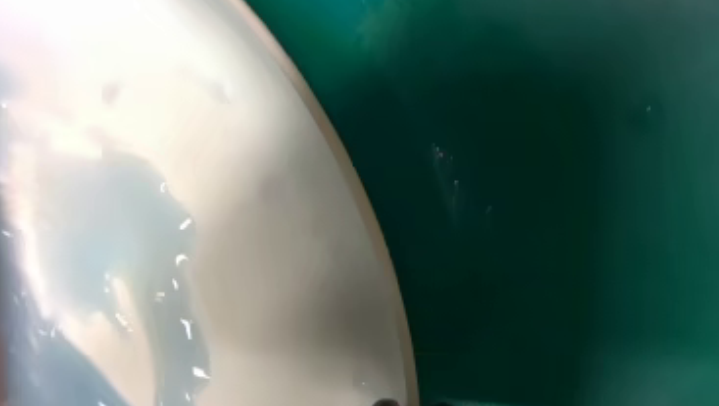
Tell me the distance between the plate @ (161, 226) and the spot at pixel (206, 269). Report lengths in centimetres.
1.1 cm.
Kindly provide the distance between the spot at pixel (87, 34) and the spot at pixel (108, 83). Report lengths in centimetres.
0.9 cm.
Distance of the spot at pixel (206, 269) from the lens in centimetres?
11.6 cm.
Depth to the spot at pixel (108, 83), please. Report lengths in centimetres.
11.4 cm.
